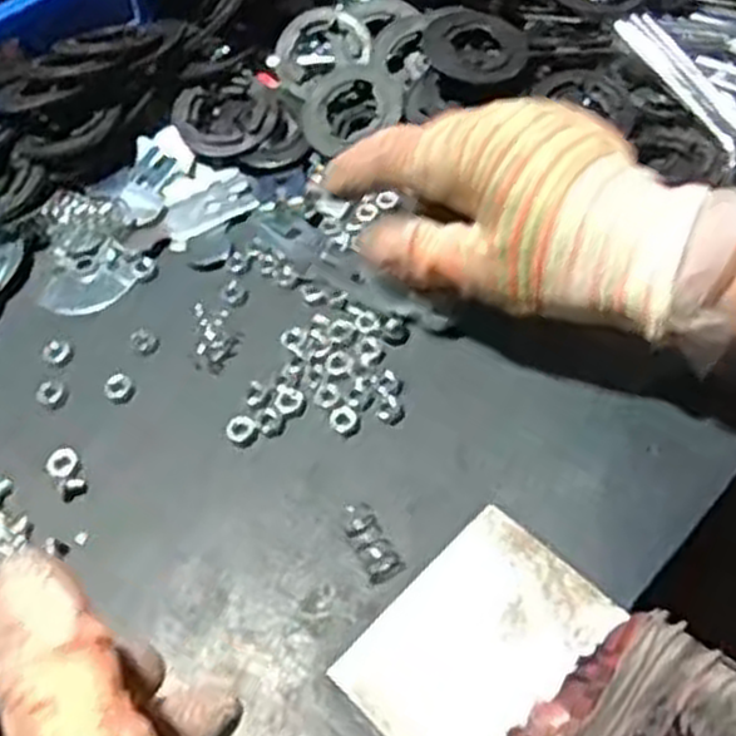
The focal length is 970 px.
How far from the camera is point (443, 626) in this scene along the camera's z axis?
31.8 centimetres

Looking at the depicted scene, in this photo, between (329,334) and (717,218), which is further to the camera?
(329,334)

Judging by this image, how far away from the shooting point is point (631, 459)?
13.50 inches

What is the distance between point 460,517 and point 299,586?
5.8 cm

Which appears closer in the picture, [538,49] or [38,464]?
[38,464]

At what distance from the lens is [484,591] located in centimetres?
32.2

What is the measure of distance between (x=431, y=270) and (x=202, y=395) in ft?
0.334

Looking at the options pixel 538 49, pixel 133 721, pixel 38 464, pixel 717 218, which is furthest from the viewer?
pixel 538 49

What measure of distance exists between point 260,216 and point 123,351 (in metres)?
0.084

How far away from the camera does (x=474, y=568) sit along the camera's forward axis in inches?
12.90

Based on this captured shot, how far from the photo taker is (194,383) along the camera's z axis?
0.386 m

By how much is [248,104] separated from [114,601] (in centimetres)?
22.8

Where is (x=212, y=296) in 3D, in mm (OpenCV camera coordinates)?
(-64, -31, 408)

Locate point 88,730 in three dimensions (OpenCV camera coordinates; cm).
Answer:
(-5.8, 7.4, 22.6)

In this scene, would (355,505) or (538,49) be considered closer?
(355,505)

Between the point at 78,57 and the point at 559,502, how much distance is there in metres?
0.282

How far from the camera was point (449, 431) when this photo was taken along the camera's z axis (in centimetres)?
36.0

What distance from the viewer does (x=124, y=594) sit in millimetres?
340

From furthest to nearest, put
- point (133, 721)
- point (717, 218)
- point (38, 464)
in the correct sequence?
point (38, 464), point (717, 218), point (133, 721)

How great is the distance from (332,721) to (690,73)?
310 mm

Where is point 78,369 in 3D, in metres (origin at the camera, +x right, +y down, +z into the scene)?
(-0.113, -0.002, 0.395)

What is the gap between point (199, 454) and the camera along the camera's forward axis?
367 mm

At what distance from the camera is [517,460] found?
13.73 inches
